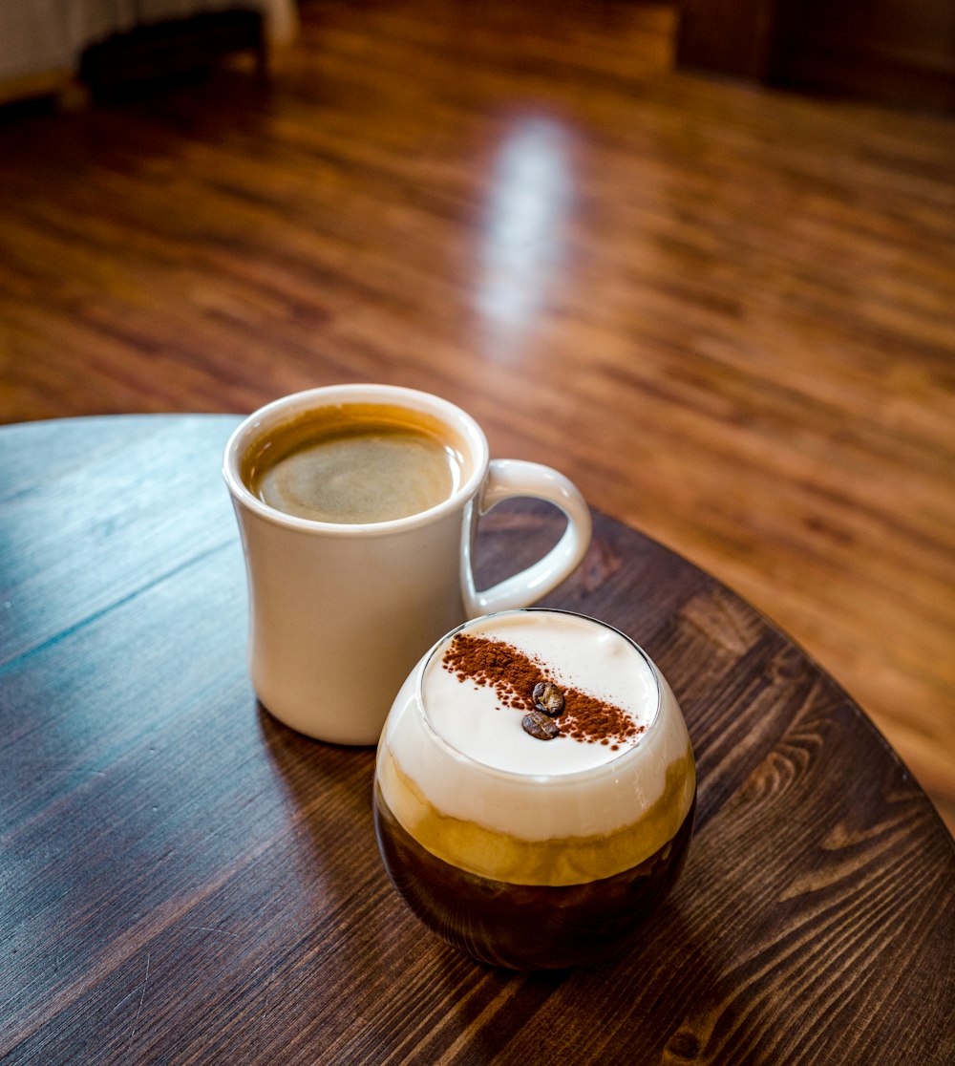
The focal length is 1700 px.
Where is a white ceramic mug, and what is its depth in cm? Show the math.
Position in the image: (376, 573)
Edges: (251, 679), (523, 461)
Span in the image = sqrt((523 - 251)^2 + (679 - 461)^2) = 349 px
Actual span ≈ 11.1 cm
Distance from the camera = focal length * actual span / span in the image = 1700 * 11.1 / 349 = 54.1 cm
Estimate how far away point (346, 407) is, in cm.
58.3
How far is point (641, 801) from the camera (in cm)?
46.2
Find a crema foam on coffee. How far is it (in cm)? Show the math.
Position in the image: (356, 464)
Edges: (244, 470), (460, 459)
Span in the image = sqrt((460 - 244)^2 + (470 - 459)^2) = 216 px
Actual span ≈ 7.3 cm
Distance from the camera = focal length * actual span / span in the image = 1700 * 7.3 / 216 = 57.5 cm
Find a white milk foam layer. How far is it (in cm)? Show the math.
Position in the image: (522, 765)
Edges: (379, 753), (685, 725)
Span in the image = sqrt((685 - 379)^2 + (753 - 725)^2) = 307 px
Actual span ≈ 8.4 cm
Distance from the camera = focal length * actual span / span in the image = 1700 * 8.4 / 307 = 46.5 cm
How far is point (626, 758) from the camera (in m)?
0.46
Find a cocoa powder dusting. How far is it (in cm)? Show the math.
Position in the image: (523, 682)
Edges: (451, 646), (636, 735)
Span in the image = sqrt((636 - 451)^2 + (735 - 646)^2) = 205 px
Actual span ≈ 5.9 cm
Distance from the camera = focal length * actual span / span in the image = 1700 * 5.9 / 205 = 48.9 cm
